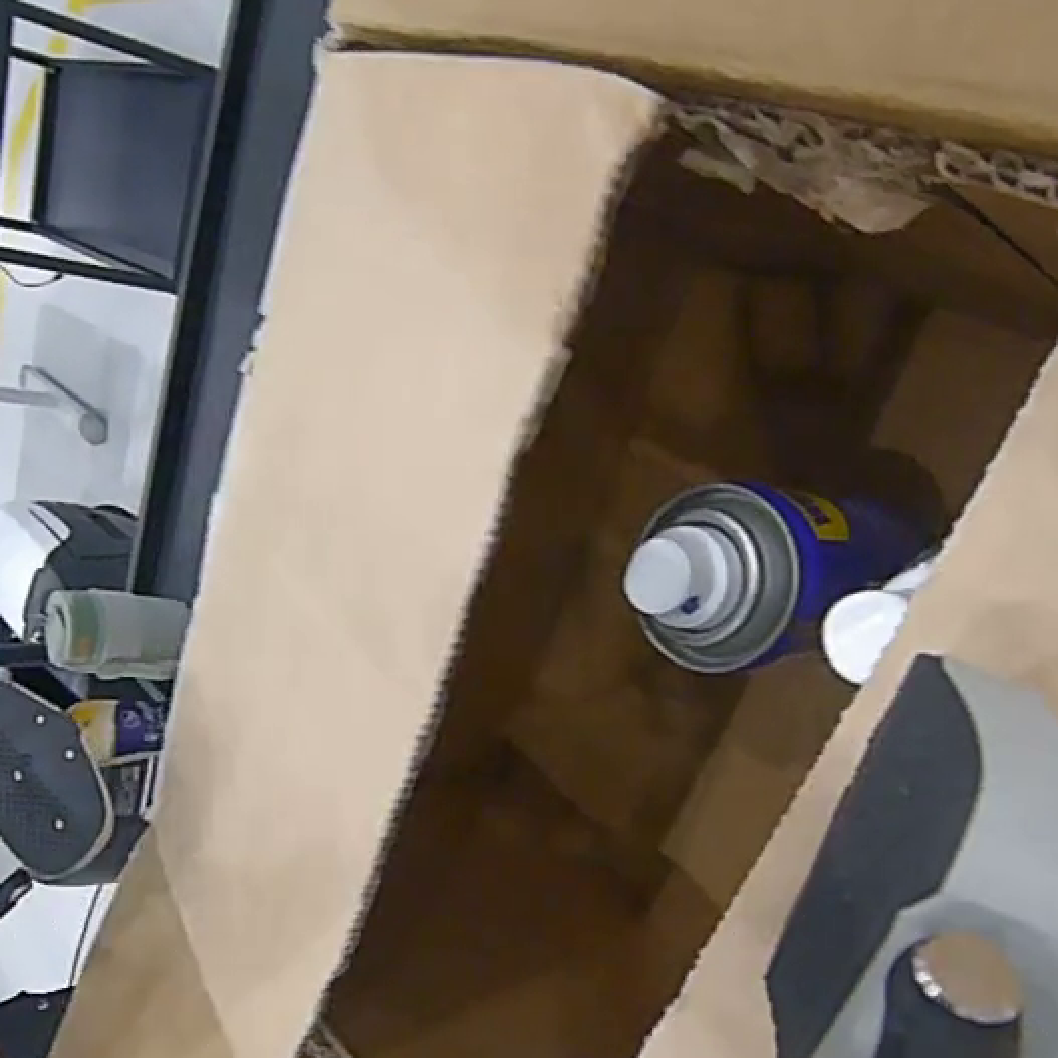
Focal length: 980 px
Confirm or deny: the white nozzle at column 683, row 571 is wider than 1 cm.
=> yes
